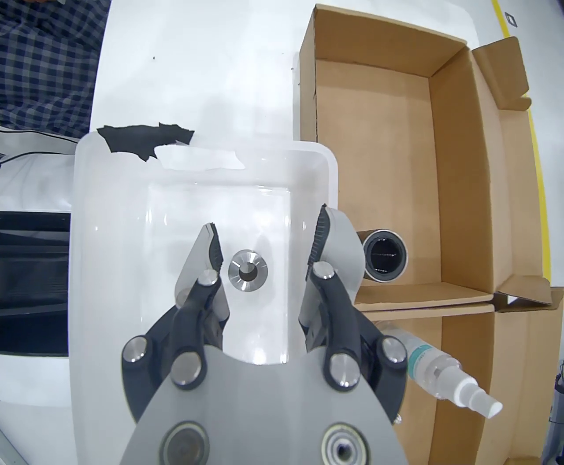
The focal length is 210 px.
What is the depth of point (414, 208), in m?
0.283
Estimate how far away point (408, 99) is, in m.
0.292
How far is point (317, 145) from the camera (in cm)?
16.8
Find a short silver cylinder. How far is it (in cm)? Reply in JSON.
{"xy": [247, 271], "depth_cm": 20.2}
